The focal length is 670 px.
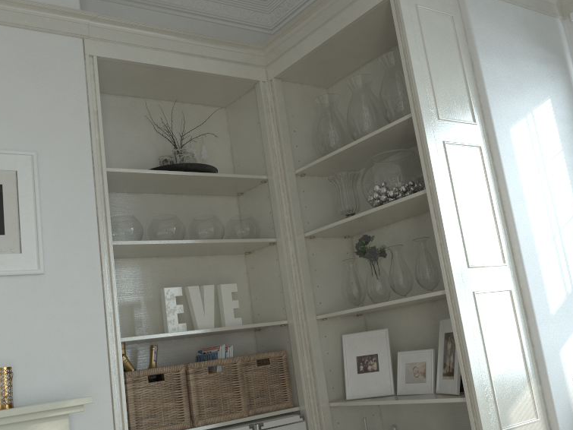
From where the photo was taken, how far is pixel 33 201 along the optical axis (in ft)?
8.66

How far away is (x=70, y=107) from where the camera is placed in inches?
112

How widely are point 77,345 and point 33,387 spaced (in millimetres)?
218

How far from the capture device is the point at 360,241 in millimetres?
3232

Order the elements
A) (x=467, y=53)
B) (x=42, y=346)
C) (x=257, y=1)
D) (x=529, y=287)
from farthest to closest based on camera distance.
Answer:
(x=257, y=1) → (x=467, y=53) → (x=529, y=287) → (x=42, y=346)

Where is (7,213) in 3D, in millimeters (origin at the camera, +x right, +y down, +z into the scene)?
(-1069, -7, 2572)

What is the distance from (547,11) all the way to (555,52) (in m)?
0.22

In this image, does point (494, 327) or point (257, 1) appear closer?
point (494, 327)

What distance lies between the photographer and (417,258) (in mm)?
2947

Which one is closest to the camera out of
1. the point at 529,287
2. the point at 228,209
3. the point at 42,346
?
the point at 42,346

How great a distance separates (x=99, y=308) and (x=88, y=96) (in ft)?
3.01

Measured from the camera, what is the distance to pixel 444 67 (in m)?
2.83

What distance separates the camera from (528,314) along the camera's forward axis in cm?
273

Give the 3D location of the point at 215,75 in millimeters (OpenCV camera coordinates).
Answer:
(-357, -697, 3353)

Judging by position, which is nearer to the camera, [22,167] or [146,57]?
[22,167]

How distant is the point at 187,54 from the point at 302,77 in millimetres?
632

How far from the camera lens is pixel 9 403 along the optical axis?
243cm

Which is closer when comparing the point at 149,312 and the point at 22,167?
the point at 22,167

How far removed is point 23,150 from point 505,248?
1.99 meters

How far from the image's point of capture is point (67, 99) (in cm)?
284

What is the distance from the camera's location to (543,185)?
117 inches

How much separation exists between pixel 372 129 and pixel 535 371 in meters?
1.27

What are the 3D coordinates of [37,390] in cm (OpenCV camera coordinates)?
(-92, 65, 249)
